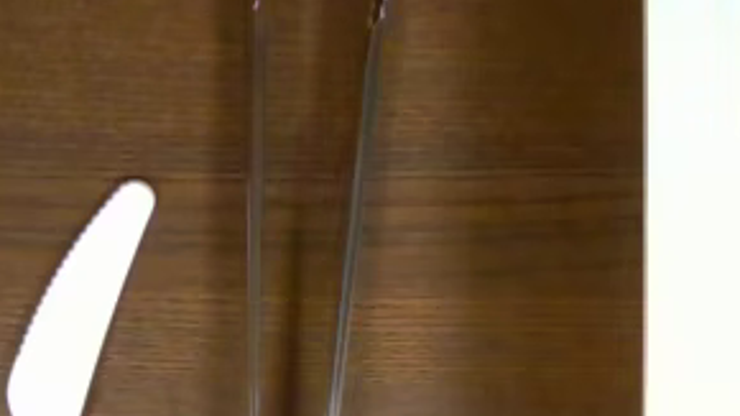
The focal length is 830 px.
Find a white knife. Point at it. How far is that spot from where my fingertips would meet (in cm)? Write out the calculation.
Where the fingertips would meet: pixel (355, 402), depth ≈ 9.5 cm
White knife: pixel (59, 353), depth ≈ 23.8 cm
Forward = object depth − fingertip depth = 23.8 − 9.5 = 14.3 cm
Right of the fingertips ≈ -8.7 cm
Down from the fingertips ≈ 3.7 cm
Distance = √(forward² + right² + down²) = √(14.3² + (-8.7)² + 3.7²) = 17.1 cm
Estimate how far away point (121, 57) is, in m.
0.241
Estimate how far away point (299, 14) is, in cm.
24.6
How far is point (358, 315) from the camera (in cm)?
24.6
